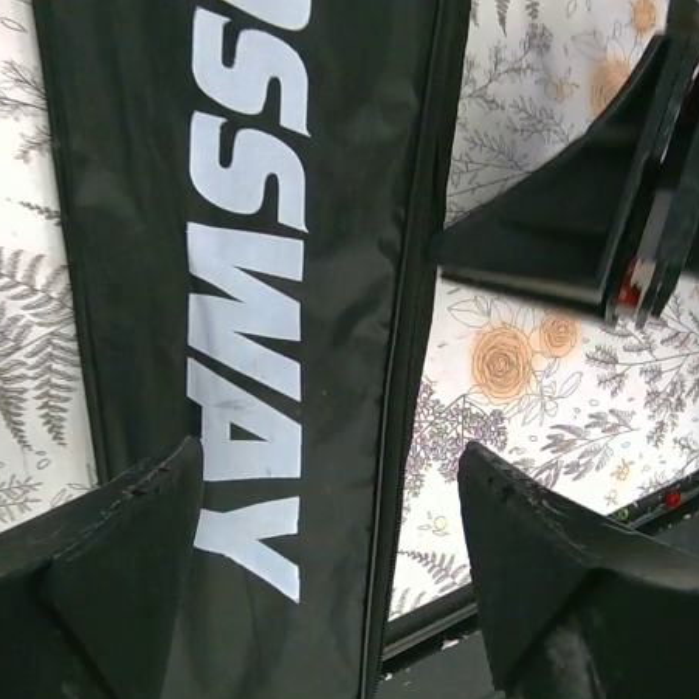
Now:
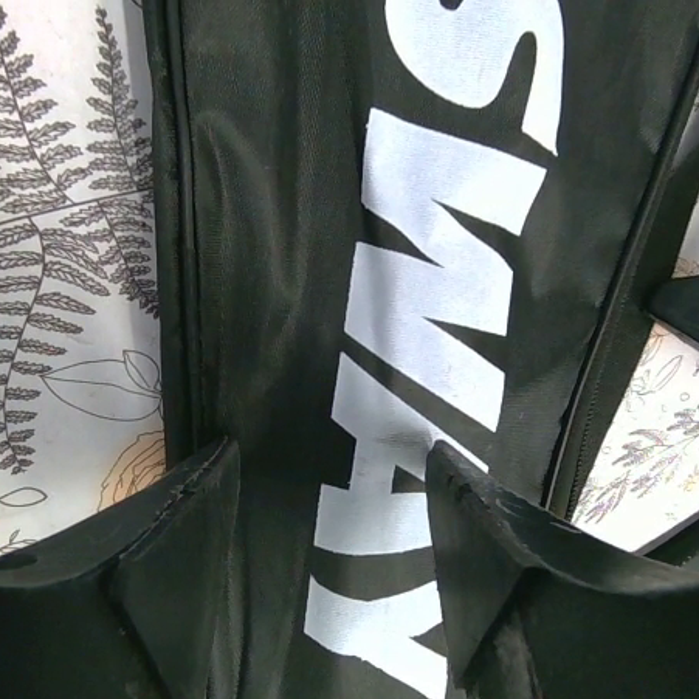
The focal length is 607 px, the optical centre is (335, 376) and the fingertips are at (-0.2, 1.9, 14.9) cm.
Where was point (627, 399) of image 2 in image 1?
[541, 401]
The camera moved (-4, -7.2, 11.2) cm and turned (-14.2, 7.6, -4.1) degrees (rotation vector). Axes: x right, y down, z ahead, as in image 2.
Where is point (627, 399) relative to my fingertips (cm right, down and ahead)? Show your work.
Match in image 1: (541, 401)
Lens distortion: small
Without the rotation = (541, 401) rotated by (14.2, -7.6, 4.1) degrees = (460, 262)
Disparity in x = 460 - 627 = -167 px
Pixels from centre = 460 - 335 = 125 px
Depth = (focal length * move right - pixels from centre * move ahead) / disparity = (607 * (-4) - 125 * 11.2) / (-167) = (-2428 - 1400) / (-167) = -3828 / (-167) = 22.9 cm
Right of the camera = (x - centre x) * depth / focal length = (627 - 335) * 22.9 / 607 = 11.0 cm
Down from the camera = (y - centre y) * depth / focal length = (399 - 376) * 22.9 / 607 = 0.9 cm
Offset = (right, down, depth) - fingertips = (11.0, 0.9, 22.9) - (-0.2, 1.9, 14.9) = (11.2, -1.0, 8.0) cm
Between the fingers? no
